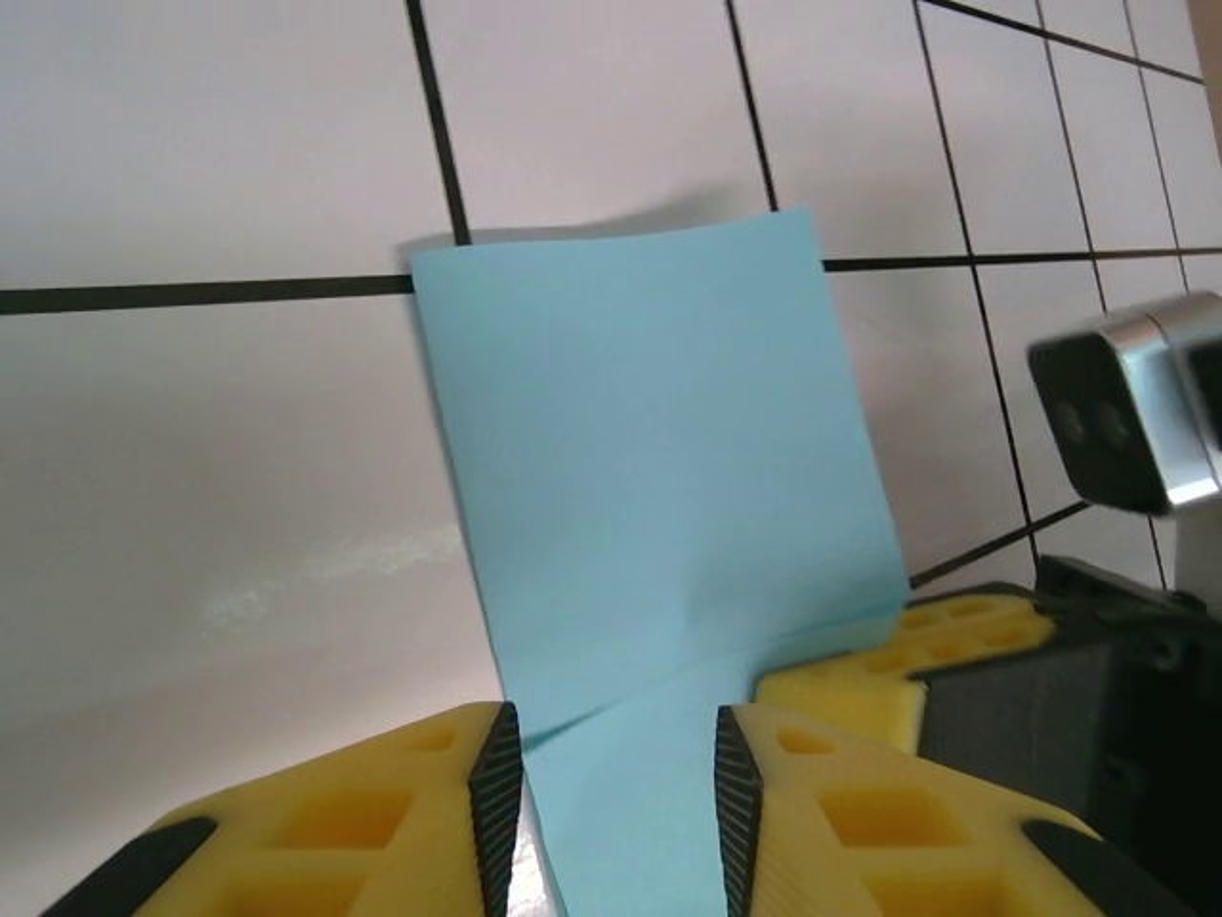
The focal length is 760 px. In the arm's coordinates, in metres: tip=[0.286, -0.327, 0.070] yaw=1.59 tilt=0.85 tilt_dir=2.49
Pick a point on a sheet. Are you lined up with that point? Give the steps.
Sheet: pixel (650, 459)
Spot straight below the gripper: (422, 683)
Gap right in the image ≈ 0.055 m
Gap up in the image ≈ 0.049 m
Image right, in the arm's axes = (cos(yaw), sin(yaw)) = (cos(1.59), sin(1.59)) = (-0.019, 1.000)
Image up, in the arm's axes = (-sin(yaw), cos(yaw)) = (-1.000, -0.019)
Move = gap right × image right + gap up × image up = 0.055 × (-0.019, 1.000) + 0.049 × (-1.000, -0.019) = (-0.050, 0.054) m
New position = tip + move = (0.286, -0.327) + (-0.050, 0.054) = (0.236, -0.273) m
Length of the move = √((-0.050)² + 0.054²) = 0.074 m
Lined up (within 0.02 m)? 0.074 ≥ 0.02, so no
